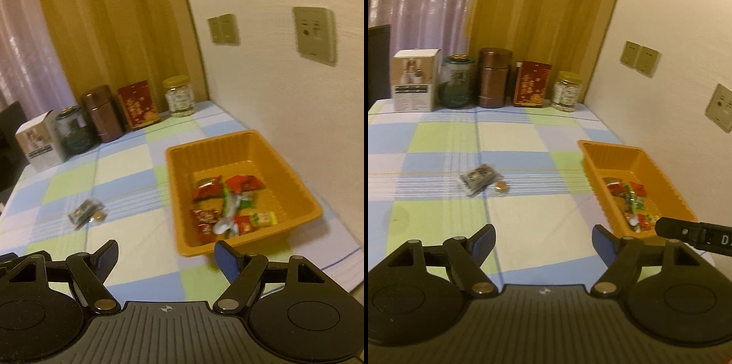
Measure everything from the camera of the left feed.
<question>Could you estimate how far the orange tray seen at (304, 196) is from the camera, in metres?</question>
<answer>The depth is 0.283 metres.</answer>
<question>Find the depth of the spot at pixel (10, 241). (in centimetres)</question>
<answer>It's roughly 41.3 centimetres from the lens.</answer>
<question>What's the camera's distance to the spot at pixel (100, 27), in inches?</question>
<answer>It's 21.6 inches away.</answer>
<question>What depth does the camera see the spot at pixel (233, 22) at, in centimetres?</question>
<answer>Roughly 39.9 centimetres.</answer>
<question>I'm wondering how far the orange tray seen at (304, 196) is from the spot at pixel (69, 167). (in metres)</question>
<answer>My estimate is 0.675 metres.</answer>
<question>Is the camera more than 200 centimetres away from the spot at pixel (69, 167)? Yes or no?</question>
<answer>No.</answer>
